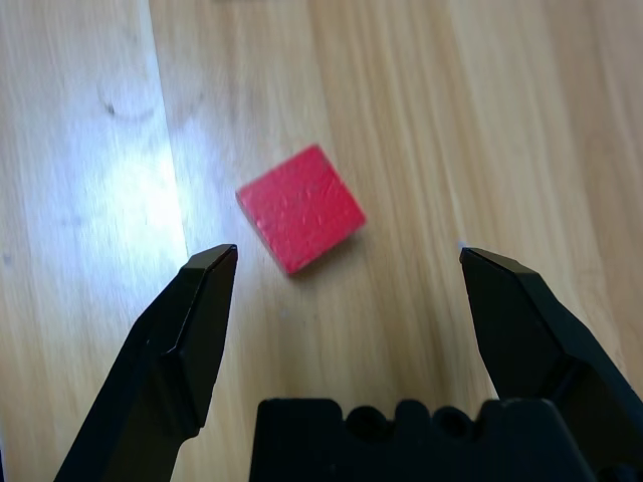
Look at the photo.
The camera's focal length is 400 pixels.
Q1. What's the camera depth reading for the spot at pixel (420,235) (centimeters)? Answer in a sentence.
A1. In this image, the depth of the spot at pixel (420,235) is roughly 20.5 centimetres.

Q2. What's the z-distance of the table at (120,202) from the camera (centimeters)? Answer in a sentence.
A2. From the look of it, the table at (120,202) is 19.0 centimetres from the camera.

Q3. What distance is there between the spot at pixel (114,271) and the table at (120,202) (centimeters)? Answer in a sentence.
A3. As the crow flies, the spot at pixel (114,271) to the table at (120,202) is 3.3 centimetres.

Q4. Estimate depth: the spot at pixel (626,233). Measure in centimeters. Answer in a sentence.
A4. The spot at pixel (626,233) is at a depth of 22.0 centimetres.

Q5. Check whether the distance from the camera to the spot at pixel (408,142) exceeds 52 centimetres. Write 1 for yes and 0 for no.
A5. 0

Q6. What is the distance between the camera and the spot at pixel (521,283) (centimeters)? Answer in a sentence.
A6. From the viewpoint of this photo, the spot at pixel (521,283) is 9.7 centimetres away.

